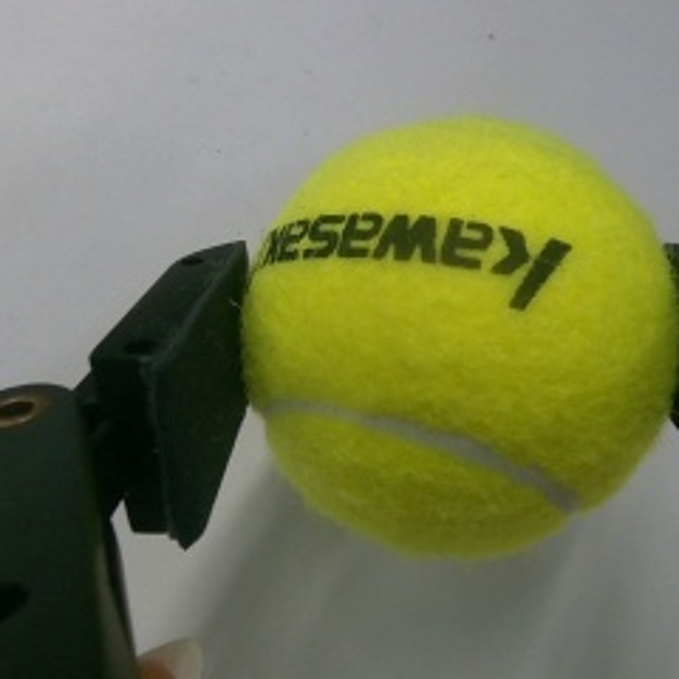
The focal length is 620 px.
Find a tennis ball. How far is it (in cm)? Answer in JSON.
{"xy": [459, 315], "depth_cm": 7.7}
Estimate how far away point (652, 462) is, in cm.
15.5
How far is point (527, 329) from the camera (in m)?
0.077
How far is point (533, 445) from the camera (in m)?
0.079
